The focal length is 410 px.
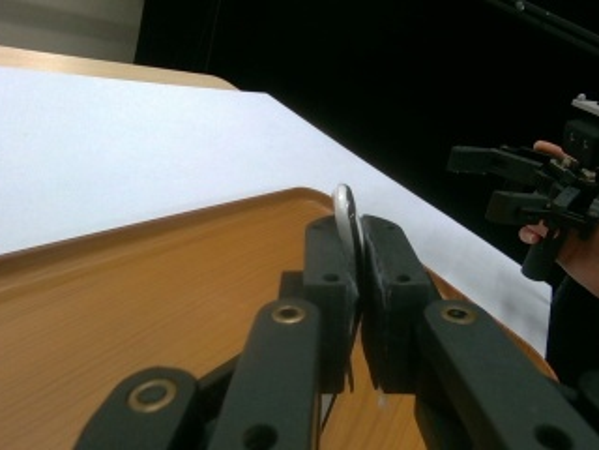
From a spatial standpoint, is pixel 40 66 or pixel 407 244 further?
pixel 40 66

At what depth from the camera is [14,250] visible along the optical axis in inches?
8.10

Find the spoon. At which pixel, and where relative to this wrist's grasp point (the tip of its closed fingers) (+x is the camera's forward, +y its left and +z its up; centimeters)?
[345,214], offset (-1.4, 0.2, 1.0)

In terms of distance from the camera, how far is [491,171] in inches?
14.96

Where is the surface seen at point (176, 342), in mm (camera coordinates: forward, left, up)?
(199, 59, -57)

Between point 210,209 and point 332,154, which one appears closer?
point 210,209

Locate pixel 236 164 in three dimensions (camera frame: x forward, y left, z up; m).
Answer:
(0.396, 0.060, 0.059)

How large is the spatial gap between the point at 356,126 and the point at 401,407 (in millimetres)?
1122

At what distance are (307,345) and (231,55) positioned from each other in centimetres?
152.9

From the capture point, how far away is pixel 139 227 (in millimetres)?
241

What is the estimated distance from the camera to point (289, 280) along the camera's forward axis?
0.289 feet

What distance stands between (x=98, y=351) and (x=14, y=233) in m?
0.088

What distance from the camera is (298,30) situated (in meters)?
1.293

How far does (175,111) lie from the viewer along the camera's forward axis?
434 mm

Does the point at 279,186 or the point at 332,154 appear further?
the point at 332,154

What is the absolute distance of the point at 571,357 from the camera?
1.023 metres

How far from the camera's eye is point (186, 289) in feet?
0.754

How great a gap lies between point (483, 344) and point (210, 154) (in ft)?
1.163
